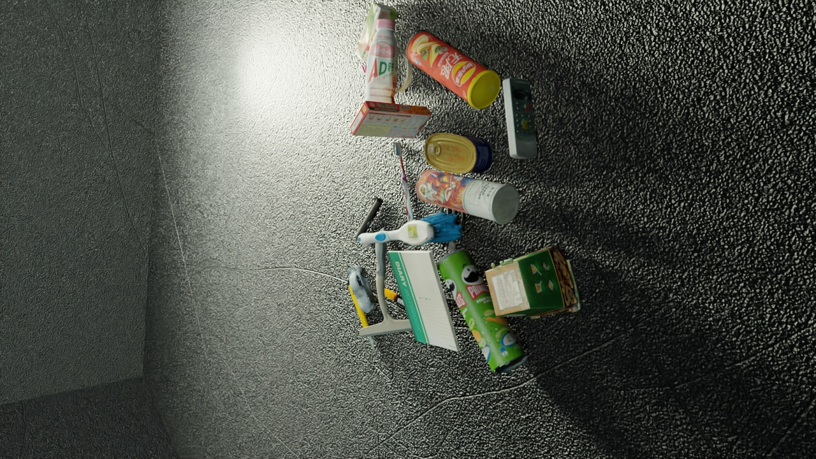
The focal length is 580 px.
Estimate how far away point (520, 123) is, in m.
0.983
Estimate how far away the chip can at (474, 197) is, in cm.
110.2
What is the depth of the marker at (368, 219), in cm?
140.6
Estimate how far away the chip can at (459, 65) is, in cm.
110.6
